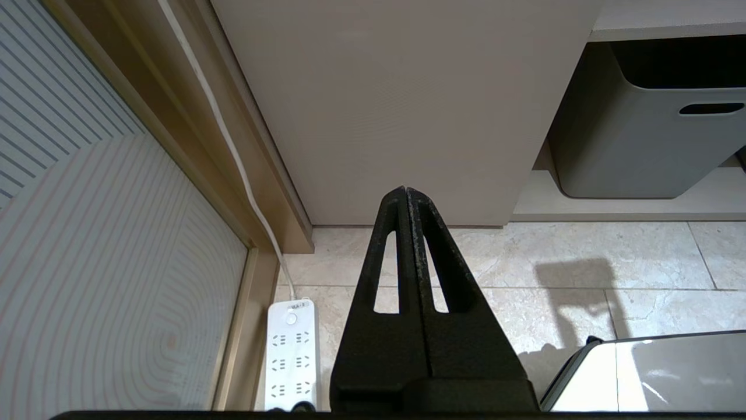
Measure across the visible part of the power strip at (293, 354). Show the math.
Physical size ≈ 9.6 cm
Endpoints: (266, 354), (318, 355)
Size in pixels = √((318 - 266)² + (355 - 354)²) = 52 px
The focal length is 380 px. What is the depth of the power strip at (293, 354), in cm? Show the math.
Distance from the camera = focal length × physical size / size in pixels = 380 × 9.6 / 52 = 70.2 cm
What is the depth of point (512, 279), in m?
0.75
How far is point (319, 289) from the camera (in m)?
0.77
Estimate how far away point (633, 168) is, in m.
0.67
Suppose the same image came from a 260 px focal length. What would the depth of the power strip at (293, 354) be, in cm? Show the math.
Distance from the camera = focal length × physical size / size in pixels = 260 × 9.6 / 52 = 48.0 cm
